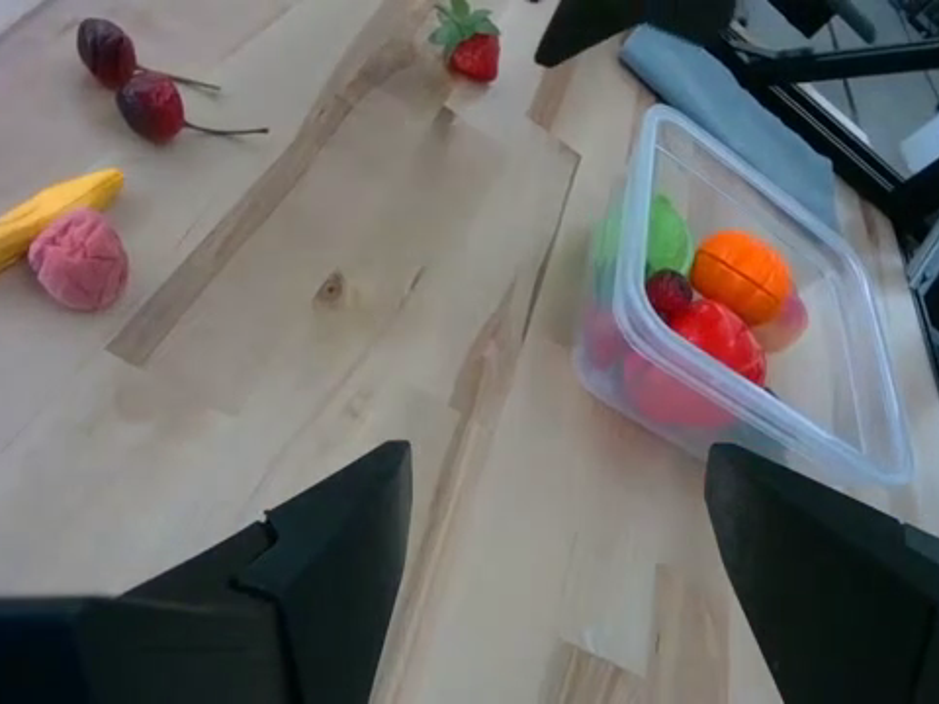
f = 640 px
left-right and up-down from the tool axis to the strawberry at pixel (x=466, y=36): Left: 32mm, then up: 104mm
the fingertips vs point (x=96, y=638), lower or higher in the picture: Higher
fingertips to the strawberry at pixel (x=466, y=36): 312mm
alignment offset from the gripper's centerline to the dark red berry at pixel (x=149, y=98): Left: 139mm, then up: 66mm
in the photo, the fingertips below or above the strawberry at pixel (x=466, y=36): Below
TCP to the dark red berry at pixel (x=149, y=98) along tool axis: 149mm
